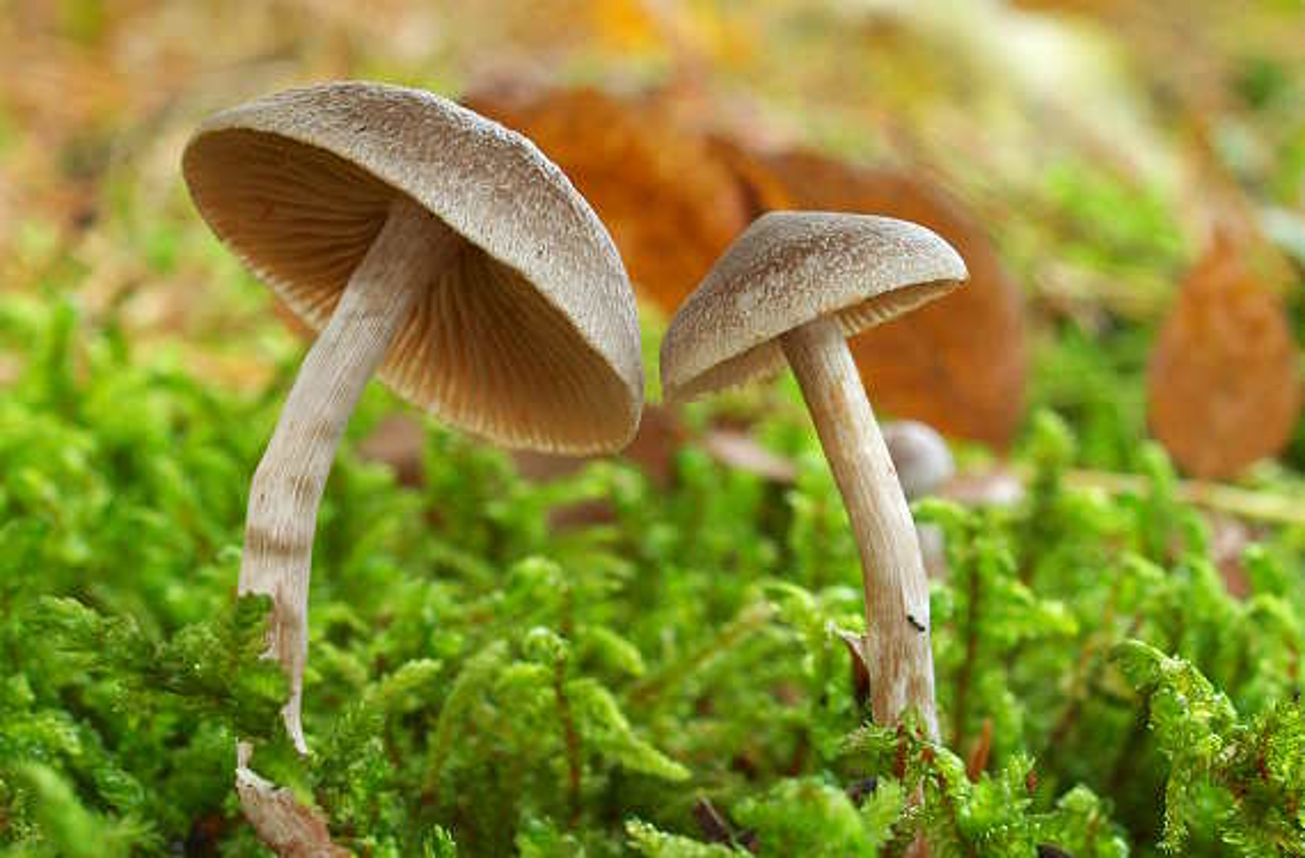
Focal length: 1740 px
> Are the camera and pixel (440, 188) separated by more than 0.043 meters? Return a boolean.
true
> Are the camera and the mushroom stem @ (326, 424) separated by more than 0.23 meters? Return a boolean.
false
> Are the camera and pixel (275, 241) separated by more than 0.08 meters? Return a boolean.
true
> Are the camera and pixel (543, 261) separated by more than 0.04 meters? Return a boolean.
true
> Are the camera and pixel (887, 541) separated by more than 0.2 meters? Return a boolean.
false
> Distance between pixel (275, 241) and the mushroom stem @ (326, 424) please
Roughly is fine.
Straight line: 1 inch.
